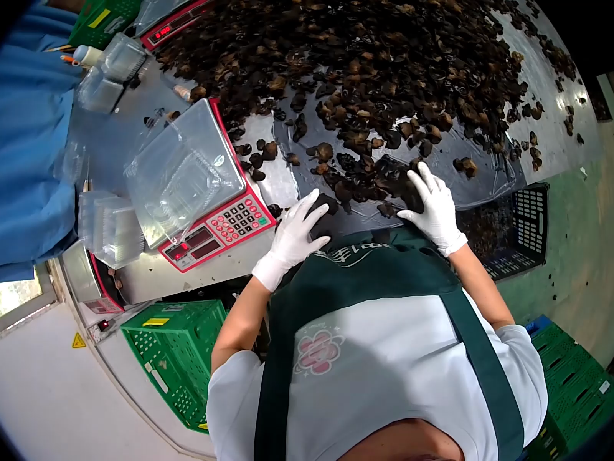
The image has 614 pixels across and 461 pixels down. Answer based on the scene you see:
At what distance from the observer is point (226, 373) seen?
26.4 cm

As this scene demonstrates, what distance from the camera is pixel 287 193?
0.506 meters

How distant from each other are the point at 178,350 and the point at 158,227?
0.693m

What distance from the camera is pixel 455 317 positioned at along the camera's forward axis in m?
0.197

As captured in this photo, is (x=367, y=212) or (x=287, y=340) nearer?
(x=287, y=340)

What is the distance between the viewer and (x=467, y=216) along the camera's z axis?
34.92 inches

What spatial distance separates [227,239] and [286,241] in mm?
152

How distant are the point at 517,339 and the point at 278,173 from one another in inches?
20.76

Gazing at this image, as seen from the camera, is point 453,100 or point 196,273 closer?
point 453,100

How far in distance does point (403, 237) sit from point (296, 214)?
0.204 meters

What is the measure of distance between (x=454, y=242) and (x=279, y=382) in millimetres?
357

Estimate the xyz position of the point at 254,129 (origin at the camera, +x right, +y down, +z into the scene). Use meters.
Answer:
(-0.118, -0.229, 0.491)

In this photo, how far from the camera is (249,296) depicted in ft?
1.360

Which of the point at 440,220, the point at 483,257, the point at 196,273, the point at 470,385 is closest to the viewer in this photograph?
the point at 470,385

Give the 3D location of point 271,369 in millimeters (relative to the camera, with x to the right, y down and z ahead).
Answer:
(-38, 145, 214)

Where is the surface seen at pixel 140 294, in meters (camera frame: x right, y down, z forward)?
(-0.567, 0.215, 0.634)

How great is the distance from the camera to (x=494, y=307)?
30.4 cm

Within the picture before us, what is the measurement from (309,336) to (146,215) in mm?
449

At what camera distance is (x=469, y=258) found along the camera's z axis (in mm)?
346

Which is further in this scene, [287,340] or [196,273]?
[196,273]

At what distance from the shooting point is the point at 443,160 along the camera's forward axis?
0.444 metres

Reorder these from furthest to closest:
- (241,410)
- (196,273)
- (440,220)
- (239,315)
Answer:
(196,273) → (239,315) → (440,220) → (241,410)

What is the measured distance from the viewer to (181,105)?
488 millimetres
